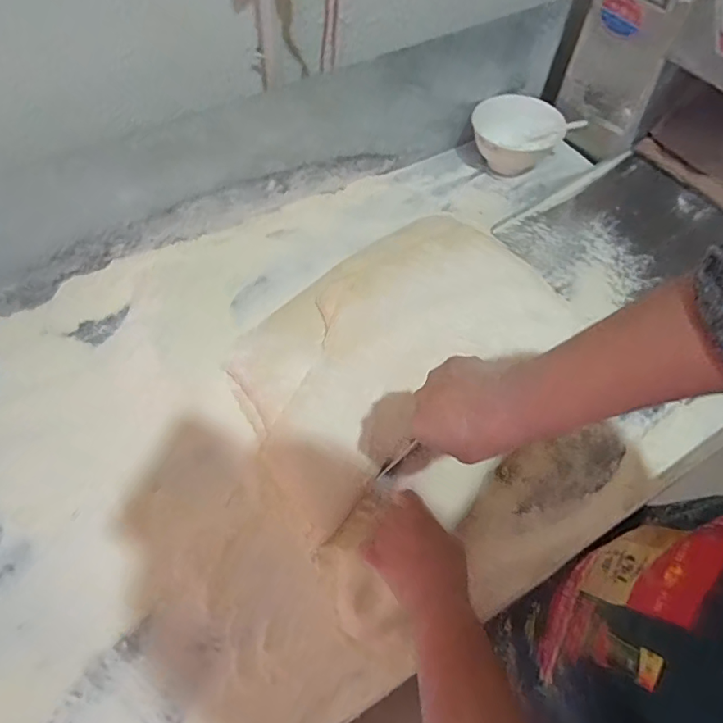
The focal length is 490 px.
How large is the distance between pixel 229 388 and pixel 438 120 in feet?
1.824

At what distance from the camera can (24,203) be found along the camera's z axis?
56.9 centimetres

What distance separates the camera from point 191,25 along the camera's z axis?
0.547 metres

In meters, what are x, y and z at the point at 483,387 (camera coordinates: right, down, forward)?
(0.086, 0.018, 0.343)

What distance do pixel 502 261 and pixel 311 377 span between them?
30.3 cm

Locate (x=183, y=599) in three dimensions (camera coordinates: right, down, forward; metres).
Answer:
(-0.181, 0.241, 0.493)

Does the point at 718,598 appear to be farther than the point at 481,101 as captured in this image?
No

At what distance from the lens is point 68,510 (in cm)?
53.1

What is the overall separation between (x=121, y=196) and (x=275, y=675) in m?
0.571

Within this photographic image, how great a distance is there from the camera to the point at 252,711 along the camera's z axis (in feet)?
1.455

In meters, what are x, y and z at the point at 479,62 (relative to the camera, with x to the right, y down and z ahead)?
(0.183, -0.465, 0.759)

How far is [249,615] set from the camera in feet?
1.613

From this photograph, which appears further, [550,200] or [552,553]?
[550,200]

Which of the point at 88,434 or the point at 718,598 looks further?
the point at 88,434

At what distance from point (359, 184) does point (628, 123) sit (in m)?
0.437

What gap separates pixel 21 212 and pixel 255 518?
17.72 inches

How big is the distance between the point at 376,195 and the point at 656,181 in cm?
47.6

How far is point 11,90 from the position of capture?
498mm

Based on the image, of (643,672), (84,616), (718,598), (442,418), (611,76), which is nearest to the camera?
(718,598)

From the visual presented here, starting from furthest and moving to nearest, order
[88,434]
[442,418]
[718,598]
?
1. [88,434]
2. [442,418]
3. [718,598]

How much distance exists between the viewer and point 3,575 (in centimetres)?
50.4

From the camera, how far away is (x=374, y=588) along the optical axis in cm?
46.8

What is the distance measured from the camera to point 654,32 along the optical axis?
2.222ft
